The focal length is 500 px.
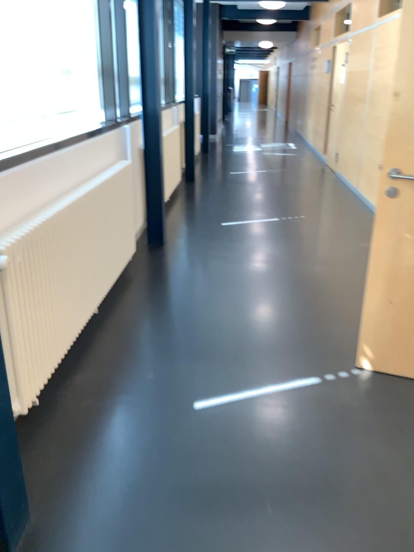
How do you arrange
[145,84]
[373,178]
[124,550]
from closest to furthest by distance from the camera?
1. [124,550]
2. [373,178]
3. [145,84]

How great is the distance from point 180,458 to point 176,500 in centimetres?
22

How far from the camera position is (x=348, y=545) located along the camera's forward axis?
65.9 inches

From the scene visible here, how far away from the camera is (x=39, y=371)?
2.30 m

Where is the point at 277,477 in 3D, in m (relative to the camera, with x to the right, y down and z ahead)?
(0.27, 0.78, 1.96)

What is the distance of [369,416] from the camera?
7.61ft

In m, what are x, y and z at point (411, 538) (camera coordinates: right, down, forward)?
(0.69, 0.89, 1.70)

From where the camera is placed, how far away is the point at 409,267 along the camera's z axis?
2404mm

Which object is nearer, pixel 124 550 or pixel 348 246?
pixel 124 550

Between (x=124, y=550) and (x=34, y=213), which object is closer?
(x=124, y=550)

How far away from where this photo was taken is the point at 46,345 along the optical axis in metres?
2.37

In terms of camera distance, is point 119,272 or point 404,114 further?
point 119,272

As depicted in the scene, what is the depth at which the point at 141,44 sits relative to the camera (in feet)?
13.3

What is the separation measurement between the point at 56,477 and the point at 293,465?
3.05ft

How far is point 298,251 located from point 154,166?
4.80 ft

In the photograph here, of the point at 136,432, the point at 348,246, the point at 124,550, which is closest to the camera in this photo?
the point at 124,550

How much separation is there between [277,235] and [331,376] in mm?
2460

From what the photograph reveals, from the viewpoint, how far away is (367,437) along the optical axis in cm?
218

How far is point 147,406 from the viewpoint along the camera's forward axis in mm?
2378

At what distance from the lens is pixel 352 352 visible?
9.42 ft

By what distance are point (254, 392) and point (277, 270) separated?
1730 millimetres

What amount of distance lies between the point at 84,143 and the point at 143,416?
1.73 metres

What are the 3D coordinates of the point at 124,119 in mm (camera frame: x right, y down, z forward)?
(-669, -1269, 4095)
